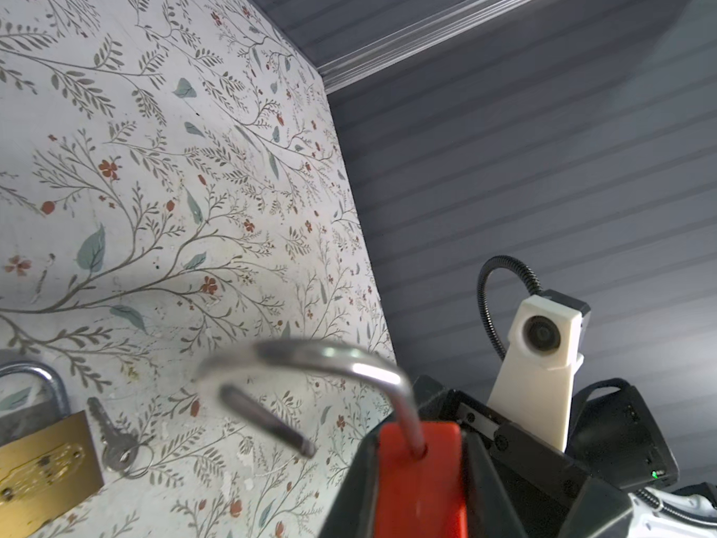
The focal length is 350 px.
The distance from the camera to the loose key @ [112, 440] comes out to 23.8 cm.
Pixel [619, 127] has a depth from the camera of 58.4 cm.
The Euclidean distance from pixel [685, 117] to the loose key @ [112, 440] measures 86.6 cm.
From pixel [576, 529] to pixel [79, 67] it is 39.2 cm.
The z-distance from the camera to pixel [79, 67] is 28.1 cm.
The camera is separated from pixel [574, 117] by 61.4 cm.
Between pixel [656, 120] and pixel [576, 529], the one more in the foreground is pixel [576, 529].
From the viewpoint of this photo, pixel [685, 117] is 54.2 cm away.
